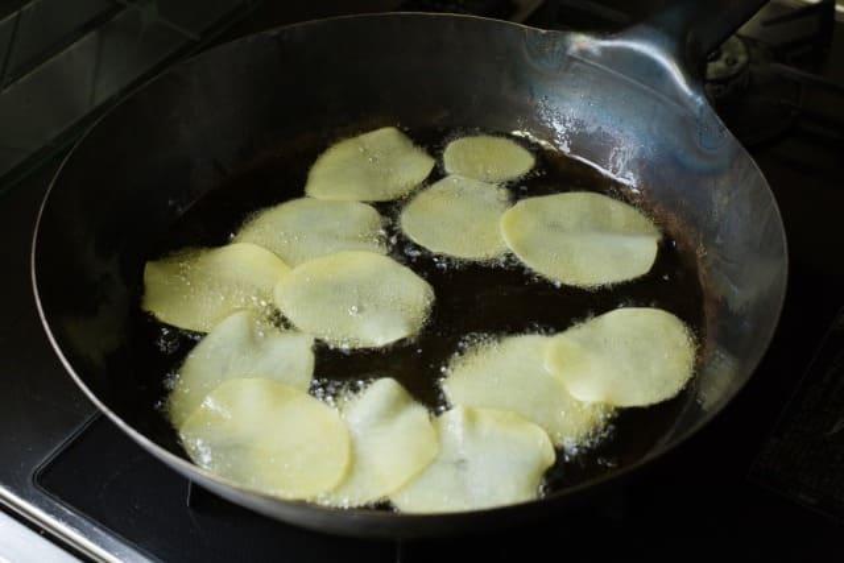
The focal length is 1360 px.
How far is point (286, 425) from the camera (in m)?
0.485
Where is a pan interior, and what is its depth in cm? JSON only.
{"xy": [429, 104], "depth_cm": 62.3}
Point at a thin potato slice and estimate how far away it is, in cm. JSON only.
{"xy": [269, 439], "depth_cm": 48.0}
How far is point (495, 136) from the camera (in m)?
0.613
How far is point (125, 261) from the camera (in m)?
0.555
